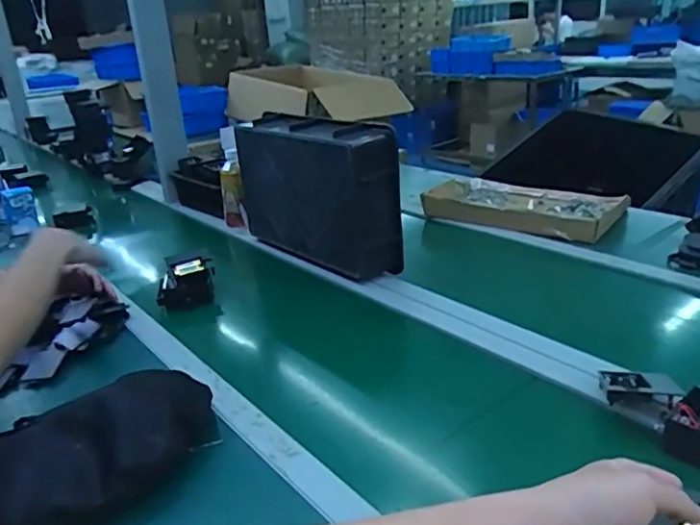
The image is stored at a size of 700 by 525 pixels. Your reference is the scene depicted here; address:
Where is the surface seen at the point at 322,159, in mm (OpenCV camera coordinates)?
(-48, -179, 993)

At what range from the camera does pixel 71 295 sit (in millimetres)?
1008

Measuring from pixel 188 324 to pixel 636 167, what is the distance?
136.7 cm

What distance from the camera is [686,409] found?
24.13 inches

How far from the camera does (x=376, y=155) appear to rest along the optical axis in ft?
3.173

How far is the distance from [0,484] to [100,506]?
0.311 ft

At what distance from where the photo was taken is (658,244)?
1.125m

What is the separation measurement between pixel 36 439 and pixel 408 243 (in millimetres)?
968

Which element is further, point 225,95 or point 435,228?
point 225,95

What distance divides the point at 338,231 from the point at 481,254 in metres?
0.396

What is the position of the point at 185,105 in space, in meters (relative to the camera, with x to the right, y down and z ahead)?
(-0.782, -0.746, 2.714)

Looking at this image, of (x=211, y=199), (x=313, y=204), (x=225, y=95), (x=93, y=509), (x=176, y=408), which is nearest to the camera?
(x=93, y=509)

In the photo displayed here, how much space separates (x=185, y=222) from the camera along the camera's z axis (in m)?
1.642

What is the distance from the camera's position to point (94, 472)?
22.02 inches

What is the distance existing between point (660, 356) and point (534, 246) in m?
0.317

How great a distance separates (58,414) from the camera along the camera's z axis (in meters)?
0.625

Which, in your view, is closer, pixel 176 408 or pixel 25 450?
pixel 25 450

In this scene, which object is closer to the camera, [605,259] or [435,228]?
[605,259]

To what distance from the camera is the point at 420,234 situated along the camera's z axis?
4.563 feet

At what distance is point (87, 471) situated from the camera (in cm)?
55.8

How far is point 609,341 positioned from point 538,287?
0.599ft

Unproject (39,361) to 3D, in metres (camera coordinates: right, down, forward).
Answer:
(-0.468, 0.149, 0.863)

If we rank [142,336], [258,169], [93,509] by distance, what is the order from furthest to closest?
1. [258,169]
2. [142,336]
3. [93,509]
